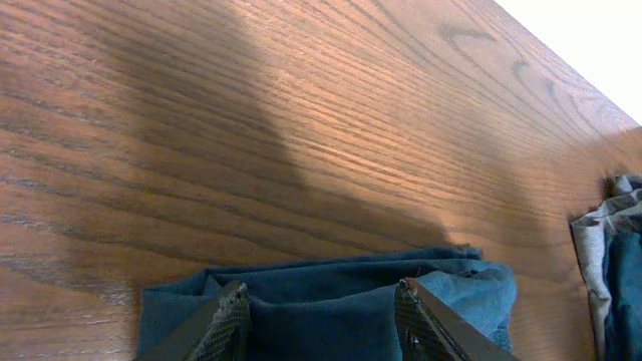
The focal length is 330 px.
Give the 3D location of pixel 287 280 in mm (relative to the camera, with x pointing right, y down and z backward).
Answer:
(-19, 51, -167)

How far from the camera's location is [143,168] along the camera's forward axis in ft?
0.47

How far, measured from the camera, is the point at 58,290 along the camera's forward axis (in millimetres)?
120

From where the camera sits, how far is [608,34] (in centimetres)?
44.1

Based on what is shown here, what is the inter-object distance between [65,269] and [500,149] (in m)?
0.35

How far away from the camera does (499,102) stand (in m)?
0.35

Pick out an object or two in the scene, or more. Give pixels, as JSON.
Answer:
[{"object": "navy cloth", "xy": [331, 300]}]

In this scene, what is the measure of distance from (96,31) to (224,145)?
0.07m

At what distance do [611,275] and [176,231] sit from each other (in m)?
0.48

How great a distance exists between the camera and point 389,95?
0.817 feet

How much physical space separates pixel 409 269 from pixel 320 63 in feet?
0.48

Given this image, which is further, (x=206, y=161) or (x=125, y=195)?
(x=206, y=161)

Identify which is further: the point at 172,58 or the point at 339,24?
the point at 339,24

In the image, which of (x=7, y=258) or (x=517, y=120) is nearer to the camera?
(x=7, y=258)

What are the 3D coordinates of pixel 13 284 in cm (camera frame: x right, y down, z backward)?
(-10.9, 3.6, -11.3)

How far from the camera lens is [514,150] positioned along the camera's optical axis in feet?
1.14

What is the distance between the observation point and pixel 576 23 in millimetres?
422

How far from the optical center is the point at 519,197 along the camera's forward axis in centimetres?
33.4
